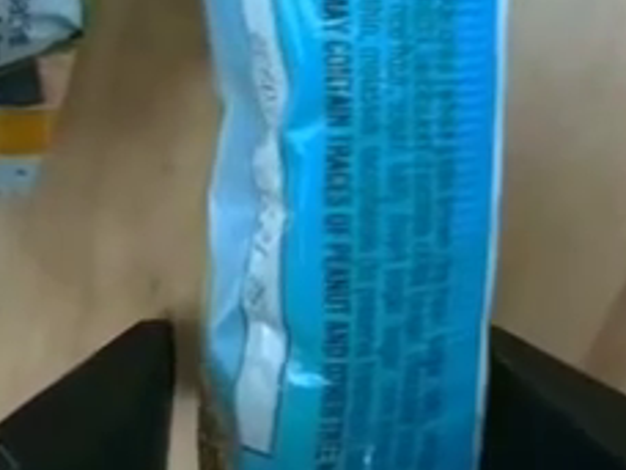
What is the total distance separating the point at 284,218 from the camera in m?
0.083

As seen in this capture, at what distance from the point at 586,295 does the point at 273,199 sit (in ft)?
0.160

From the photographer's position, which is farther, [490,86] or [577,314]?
[577,314]

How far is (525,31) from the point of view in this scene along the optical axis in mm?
103

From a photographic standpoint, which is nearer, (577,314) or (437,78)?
(437,78)

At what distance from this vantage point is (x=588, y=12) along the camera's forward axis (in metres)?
0.103

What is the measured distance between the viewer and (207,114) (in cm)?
10.2

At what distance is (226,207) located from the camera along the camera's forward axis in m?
0.090

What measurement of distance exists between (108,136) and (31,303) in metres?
0.023

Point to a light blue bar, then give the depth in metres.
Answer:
(352, 141), 0.080 metres

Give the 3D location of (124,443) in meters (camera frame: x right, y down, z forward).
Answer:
(-0.017, 0.018, 0.078)

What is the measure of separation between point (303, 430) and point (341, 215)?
2.2cm

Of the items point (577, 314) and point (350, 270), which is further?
point (577, 314)

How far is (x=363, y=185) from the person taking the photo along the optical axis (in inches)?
3.20

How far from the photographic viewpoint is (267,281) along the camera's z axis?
85mm

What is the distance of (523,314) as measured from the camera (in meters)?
0.113

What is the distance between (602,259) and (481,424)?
0.031 meters

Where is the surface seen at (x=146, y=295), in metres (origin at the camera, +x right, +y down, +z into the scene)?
(-0.020, 0.007, 0.108)
